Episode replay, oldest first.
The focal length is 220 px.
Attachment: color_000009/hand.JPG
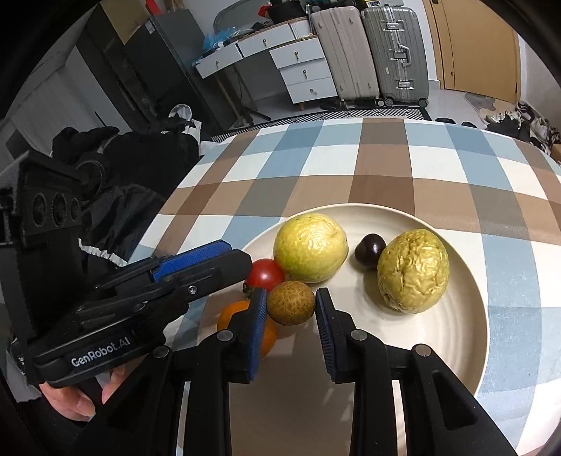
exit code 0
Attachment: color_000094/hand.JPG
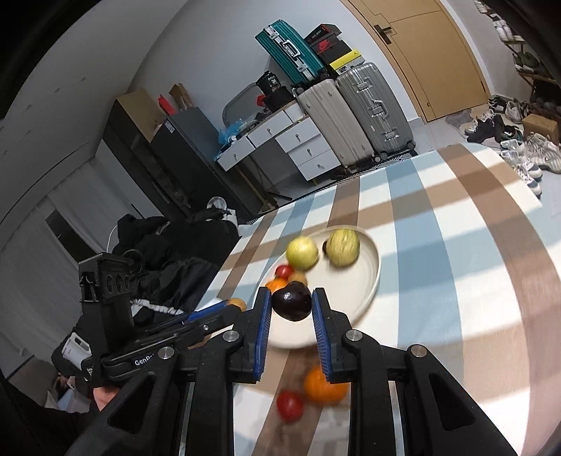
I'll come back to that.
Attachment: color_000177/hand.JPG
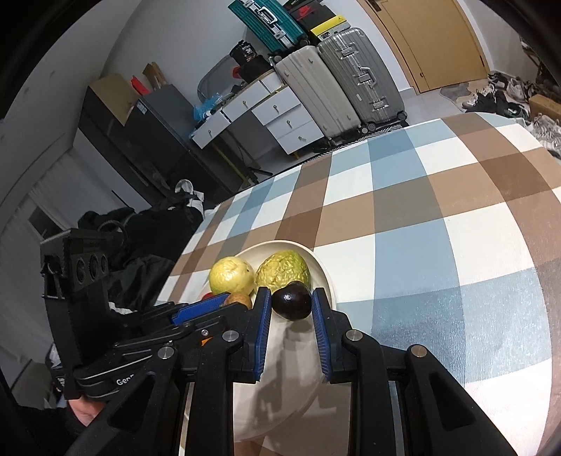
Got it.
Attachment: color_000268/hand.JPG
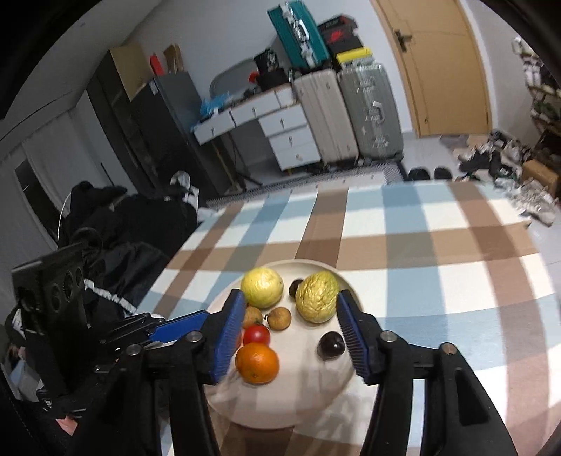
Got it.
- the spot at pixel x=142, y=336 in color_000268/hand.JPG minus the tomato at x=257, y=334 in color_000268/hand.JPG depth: -6.6 cm
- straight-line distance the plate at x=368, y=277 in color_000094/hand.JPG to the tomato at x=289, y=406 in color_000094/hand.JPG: 17.3 cm
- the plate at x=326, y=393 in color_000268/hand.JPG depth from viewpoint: 15.3 cm
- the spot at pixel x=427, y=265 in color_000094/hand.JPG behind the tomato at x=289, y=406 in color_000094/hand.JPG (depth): 4.8 cm
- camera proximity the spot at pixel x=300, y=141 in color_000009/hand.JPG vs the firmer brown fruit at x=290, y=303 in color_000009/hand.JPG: the firmer brown fruit at x=290, y=303 in color_000009/hand.JPG
